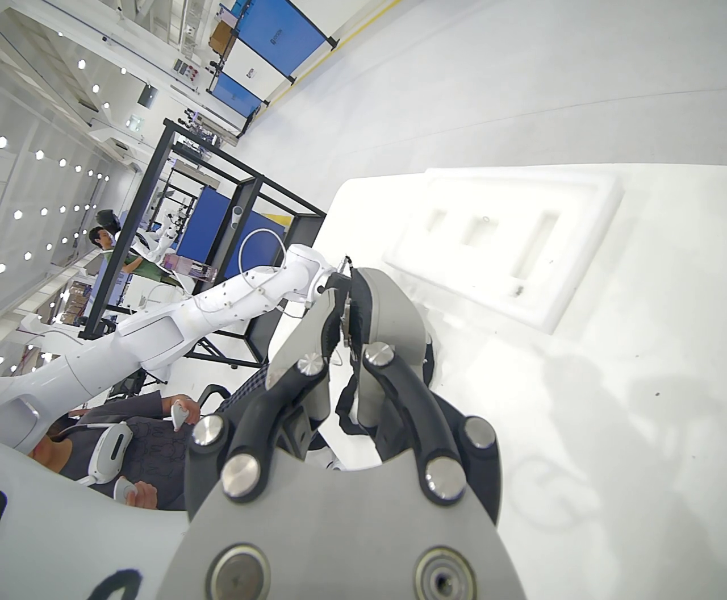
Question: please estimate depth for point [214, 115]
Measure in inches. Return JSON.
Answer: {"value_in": 178.6}

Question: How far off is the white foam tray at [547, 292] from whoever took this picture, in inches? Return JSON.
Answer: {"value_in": 12.5}

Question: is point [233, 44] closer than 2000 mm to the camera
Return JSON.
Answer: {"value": false}

